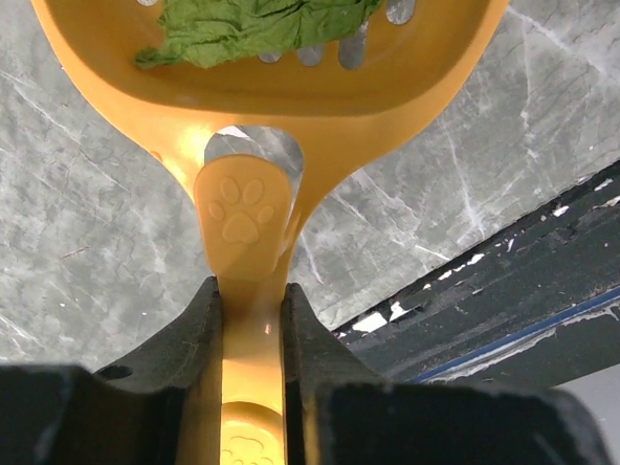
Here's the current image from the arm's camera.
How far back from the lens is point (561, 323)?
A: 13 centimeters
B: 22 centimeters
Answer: B
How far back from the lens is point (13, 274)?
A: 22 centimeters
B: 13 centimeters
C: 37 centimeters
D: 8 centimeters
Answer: A
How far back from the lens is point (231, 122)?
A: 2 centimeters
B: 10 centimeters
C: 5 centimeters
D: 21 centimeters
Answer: B
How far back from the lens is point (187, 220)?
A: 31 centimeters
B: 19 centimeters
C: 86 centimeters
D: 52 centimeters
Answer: B
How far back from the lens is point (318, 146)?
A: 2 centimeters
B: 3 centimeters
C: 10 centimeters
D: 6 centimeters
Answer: C
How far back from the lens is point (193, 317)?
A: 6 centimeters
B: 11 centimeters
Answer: B
